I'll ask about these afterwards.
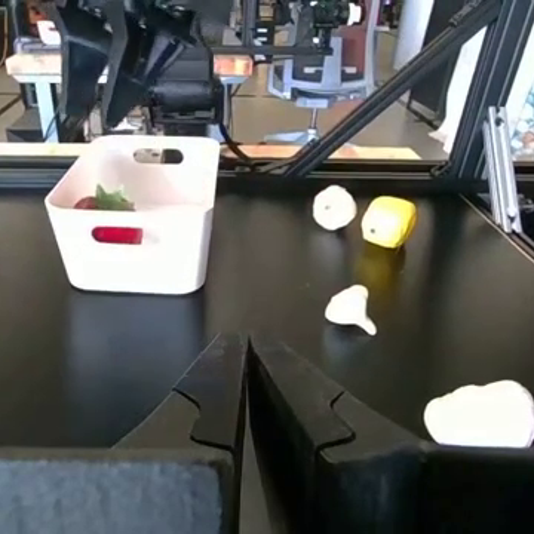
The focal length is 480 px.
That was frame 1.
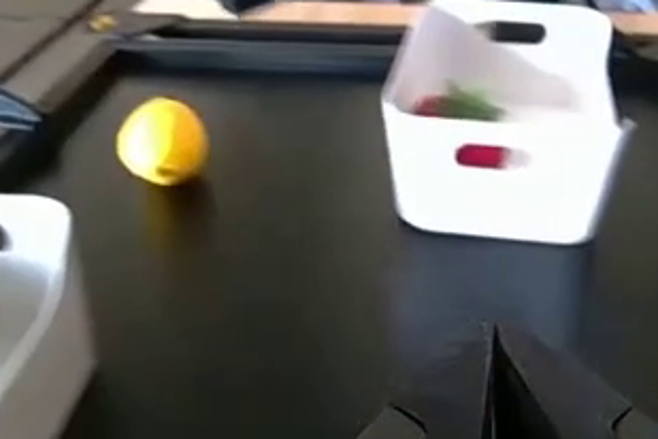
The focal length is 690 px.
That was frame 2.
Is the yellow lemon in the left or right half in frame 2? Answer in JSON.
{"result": "left"}

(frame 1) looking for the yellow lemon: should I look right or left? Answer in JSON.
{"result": "right"}

